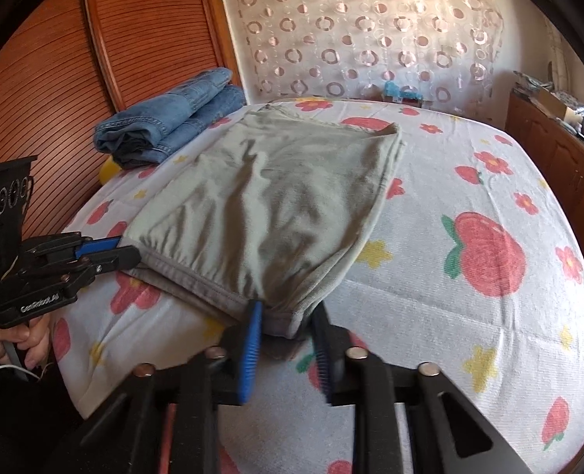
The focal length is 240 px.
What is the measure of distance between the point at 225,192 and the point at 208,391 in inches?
7.43

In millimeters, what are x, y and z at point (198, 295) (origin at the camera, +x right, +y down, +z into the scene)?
(-63, 39, 155)

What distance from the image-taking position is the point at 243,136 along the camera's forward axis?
11.82 inches

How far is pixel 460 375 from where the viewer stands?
0.09 metres

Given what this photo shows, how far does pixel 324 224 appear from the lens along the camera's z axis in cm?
17.1

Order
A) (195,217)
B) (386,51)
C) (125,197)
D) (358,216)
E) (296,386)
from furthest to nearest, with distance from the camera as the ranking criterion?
1. (386,51)
2. (125,197)
3. (195,217)
4. (358,216)
5. (296,386)

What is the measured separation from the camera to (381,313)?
5.04 inches

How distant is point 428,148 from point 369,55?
1.90 m

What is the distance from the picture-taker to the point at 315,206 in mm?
184

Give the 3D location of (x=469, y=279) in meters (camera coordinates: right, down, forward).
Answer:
(0.117, 0.026, 0.130)

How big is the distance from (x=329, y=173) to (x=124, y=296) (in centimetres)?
20.5

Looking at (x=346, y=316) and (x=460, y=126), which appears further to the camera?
(x=460, y=126)

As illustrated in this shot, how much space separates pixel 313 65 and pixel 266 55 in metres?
0.43

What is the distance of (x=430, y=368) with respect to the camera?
0.07 metres

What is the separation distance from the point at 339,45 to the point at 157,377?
7.221ft

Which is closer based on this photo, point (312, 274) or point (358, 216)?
point (312, 274)

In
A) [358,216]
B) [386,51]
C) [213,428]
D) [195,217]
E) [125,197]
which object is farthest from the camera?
[386,51]

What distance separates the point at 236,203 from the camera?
20.2 centimetres

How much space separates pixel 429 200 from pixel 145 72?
111.1cm

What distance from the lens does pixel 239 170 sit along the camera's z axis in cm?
24.7

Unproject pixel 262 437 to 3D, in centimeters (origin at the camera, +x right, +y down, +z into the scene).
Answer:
(-1.4, 9.7, 9.1)

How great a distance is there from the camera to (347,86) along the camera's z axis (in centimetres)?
176.3

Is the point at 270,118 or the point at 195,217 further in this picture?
the point at 270,118
